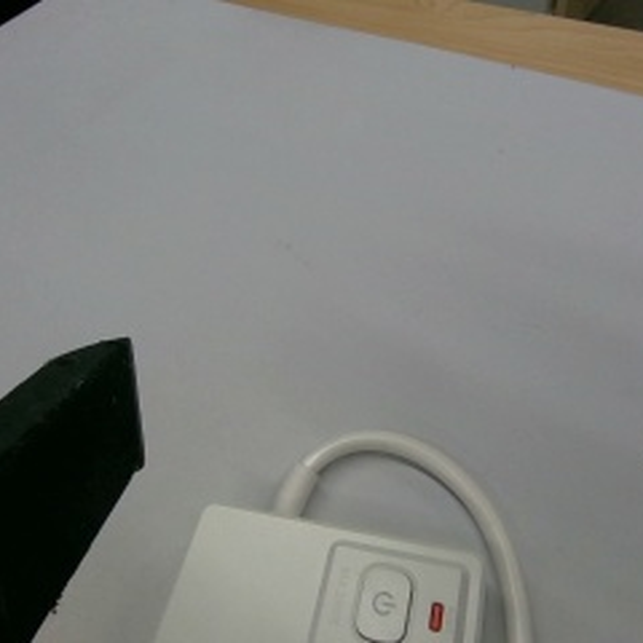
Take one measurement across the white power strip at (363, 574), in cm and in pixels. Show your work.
Actual size: about 8.4 cm
Endpoints: (180, 574), (480, 574)
Size in pixels = 480 - 180 = 300 px
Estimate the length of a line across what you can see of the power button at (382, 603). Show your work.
Actual size: about 1.3 cm
Endpoints: (359, 600), (409, 608)
Size in pixels = sqrt((409 - 359)^2 + (608 - 600)^2) = 51 px
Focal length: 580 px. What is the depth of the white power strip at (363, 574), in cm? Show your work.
Distance from the camera = focal length * actual size / size in pixels = 580 * 8.4 / 300 = 16.2 cm
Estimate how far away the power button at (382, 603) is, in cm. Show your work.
Distance from the camera = focal length * actual size / size in pixels = 580 * 1.3 / 51 = 14.8 cm
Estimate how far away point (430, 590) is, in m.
0.151
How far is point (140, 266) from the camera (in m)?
0.278
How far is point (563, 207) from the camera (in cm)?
26.0
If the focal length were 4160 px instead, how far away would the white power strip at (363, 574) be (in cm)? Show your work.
Distance from the camera = focal length * actual size / size in pixels = 4160 * 8.4 / 300 = 116.5 cm
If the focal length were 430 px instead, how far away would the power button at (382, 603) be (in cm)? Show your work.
Distance from the camera = focal length * actual size / size in pixels = 430 * 1.3 / 51 = 11.0 cm
